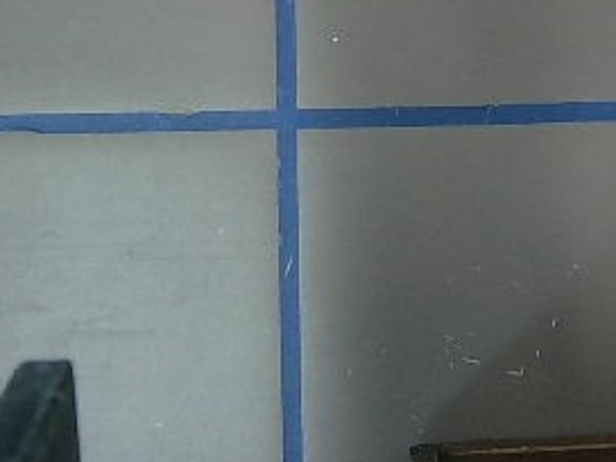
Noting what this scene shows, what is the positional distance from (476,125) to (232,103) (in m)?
0.12

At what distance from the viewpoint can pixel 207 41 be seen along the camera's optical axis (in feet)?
1.66

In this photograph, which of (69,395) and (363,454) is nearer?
(69,395)

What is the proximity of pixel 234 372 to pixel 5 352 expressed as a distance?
0.11 metres

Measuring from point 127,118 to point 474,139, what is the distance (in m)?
0.17

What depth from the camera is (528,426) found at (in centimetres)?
53.8

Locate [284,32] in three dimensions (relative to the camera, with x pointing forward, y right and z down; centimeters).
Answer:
(50.5, -1.2, -9.6)

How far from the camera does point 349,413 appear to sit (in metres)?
0.54

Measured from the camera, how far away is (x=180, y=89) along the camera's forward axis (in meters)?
0.51

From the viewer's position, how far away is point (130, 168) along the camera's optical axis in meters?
0.52

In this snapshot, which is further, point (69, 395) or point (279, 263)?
point (279, 263)

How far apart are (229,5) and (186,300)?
0.479ft

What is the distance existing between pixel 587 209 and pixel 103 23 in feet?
0.83

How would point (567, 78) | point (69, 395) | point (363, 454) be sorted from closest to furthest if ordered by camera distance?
1. point (69, 395)
2. point (567, 78)
3. point (363, 454)

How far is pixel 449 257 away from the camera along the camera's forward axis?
52.3 centimetres

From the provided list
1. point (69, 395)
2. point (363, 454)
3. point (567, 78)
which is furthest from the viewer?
point (363, 454)

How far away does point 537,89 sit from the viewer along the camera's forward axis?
509 mm

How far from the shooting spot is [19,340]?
0.53 m

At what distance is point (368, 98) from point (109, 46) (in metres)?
0.13

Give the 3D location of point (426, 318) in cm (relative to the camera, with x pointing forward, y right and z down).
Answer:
(52.9, 5.9, 4.2)

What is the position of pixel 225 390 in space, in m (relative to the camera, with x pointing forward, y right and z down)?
(0.536, -0.041, 0.078)

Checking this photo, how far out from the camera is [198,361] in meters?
0.53
